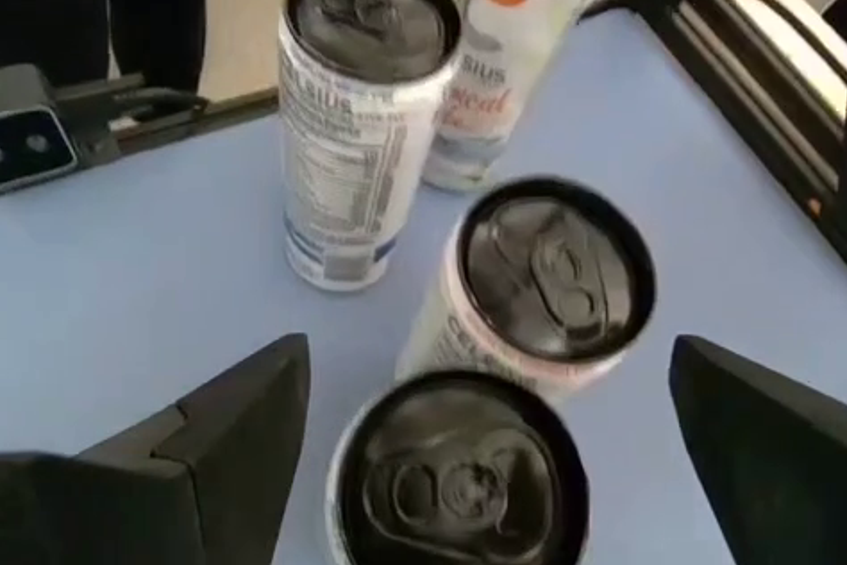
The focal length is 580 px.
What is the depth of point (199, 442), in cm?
6.5
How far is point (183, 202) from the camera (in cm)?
30.1
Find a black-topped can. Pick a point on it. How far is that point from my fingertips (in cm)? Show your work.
Where the fingertips would meet: at (494, 363), depth ≈ 10.9 cm
Black-topped can: at (536, 306), depth ≈ 14.6 cm
Forward = object depth − fingertip depth = 14.6 − 10.9 = 3.7 cm
Right of the fingertips ≈ 1.4 cm
Down from the fingertips ≈ -0.8 cm
Total distance = √(forward² + right² + down²) = √(3.7² + 1.4² + (-0.8)²) = 4.0 cm
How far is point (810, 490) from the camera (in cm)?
7.2
